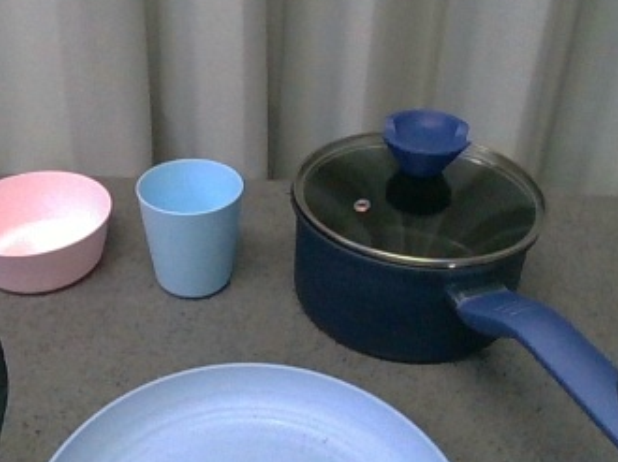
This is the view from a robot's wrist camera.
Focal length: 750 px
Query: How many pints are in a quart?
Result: Two pints
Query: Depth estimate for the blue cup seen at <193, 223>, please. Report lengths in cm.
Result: 51.0 cm.
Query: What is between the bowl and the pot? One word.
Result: Cup
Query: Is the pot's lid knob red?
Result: No, it's blue.
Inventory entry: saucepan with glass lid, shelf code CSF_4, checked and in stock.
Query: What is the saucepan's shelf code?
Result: CSF_4
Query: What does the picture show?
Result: Kitchenware, including a lidded pot, a cup, a bowl and a plate, sits on a grey surface in front of a pale curtain.
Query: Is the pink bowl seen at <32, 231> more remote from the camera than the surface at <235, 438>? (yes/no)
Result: Yes.
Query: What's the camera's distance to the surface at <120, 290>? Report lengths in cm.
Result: 56.3 cm.
